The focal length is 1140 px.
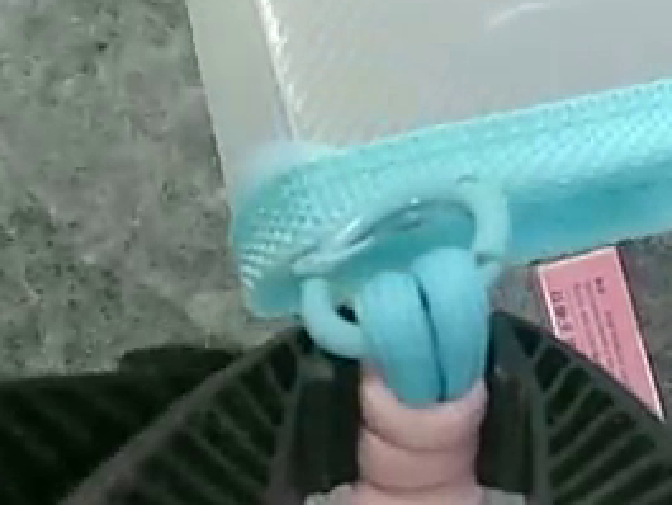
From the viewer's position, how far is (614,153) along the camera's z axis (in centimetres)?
13.2

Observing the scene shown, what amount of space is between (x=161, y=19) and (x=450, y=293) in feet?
0.413

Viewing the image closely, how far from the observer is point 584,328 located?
20.8cm

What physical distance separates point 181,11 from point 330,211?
11.4cm

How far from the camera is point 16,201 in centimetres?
23.2

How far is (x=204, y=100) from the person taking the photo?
229mm

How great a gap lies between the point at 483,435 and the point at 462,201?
0.026 meters

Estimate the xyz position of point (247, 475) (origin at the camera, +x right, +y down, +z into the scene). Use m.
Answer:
(-0.008, 0.020, 0.106)

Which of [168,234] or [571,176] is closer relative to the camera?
[571,176]

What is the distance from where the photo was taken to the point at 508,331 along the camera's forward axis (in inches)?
5.04

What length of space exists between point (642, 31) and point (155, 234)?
0.333 feet

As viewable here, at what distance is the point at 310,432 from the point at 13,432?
30 mm

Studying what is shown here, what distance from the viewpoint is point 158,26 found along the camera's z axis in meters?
0.229

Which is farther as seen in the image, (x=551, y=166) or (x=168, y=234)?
(x=168, y=234)

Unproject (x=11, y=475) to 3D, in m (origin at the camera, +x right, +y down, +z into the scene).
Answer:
(-0.032, 0.022, 0.123)

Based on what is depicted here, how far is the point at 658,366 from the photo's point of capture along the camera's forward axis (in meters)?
0.223

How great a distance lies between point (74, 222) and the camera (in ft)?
0.758

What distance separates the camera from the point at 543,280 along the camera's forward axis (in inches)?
8.29

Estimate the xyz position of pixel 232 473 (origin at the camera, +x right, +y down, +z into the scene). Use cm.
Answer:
(-0.9, 1.9, 10.5)
